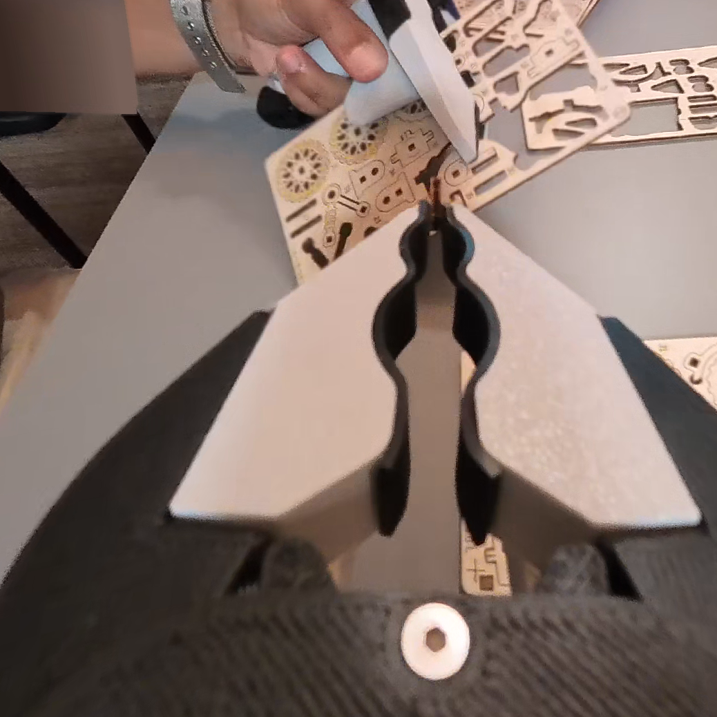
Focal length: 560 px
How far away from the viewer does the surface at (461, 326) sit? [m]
0.109 m
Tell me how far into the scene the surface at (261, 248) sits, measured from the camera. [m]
0.298 m
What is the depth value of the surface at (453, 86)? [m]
0.217 m
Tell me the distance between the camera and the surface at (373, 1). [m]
0.221 m
